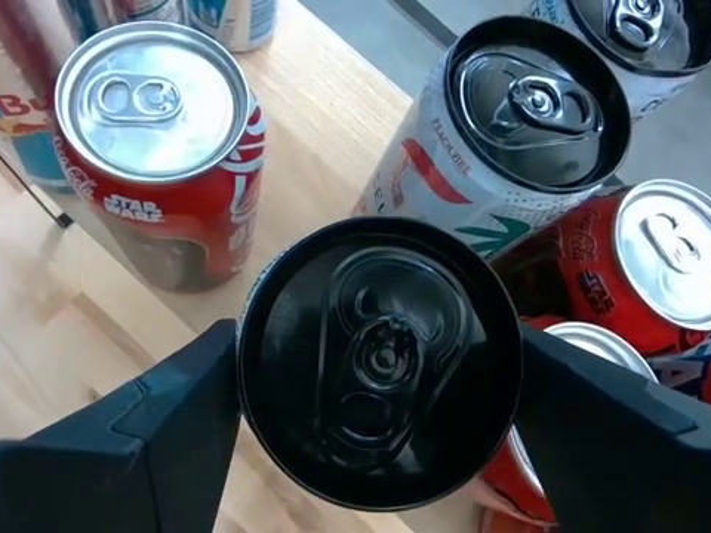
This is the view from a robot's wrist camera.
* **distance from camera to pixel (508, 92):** 12.9 centimetres.
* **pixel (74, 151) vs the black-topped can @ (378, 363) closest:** The black-topped can @ (378, 363).
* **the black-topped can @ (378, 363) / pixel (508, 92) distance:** 8.3 centimetres.
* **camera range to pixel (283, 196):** 27.3 centimetres.
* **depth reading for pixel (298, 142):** 28.5 centimetres.
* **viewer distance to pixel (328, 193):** 28.0 centimetres.
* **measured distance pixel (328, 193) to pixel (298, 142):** 3.6 centimetres.
